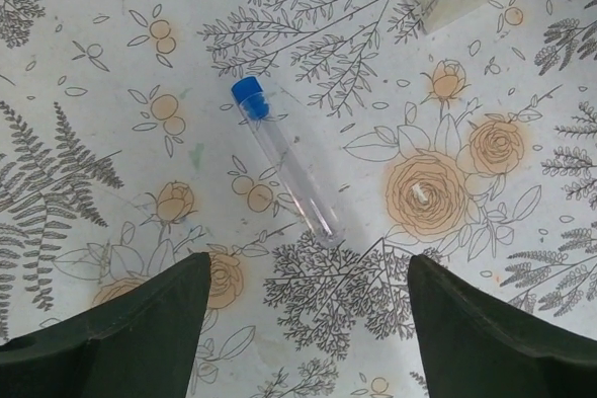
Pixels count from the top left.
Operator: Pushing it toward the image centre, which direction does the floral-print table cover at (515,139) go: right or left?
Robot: Left.
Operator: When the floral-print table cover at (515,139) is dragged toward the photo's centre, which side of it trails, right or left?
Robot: Right.
